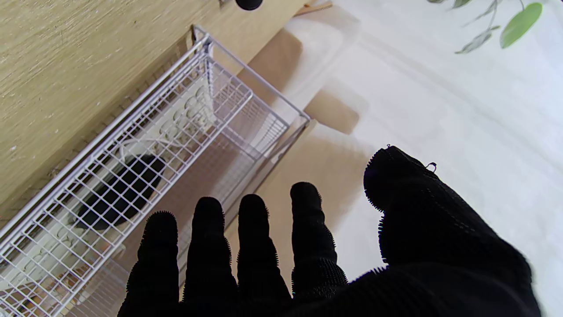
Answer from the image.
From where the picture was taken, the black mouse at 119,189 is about 10.2 inches away.
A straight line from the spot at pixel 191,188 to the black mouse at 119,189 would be 9.5 inches long.
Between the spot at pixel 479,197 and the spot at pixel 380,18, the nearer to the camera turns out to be the spot at pixel 479,197.
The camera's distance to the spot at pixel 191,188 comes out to 19.7 inches.
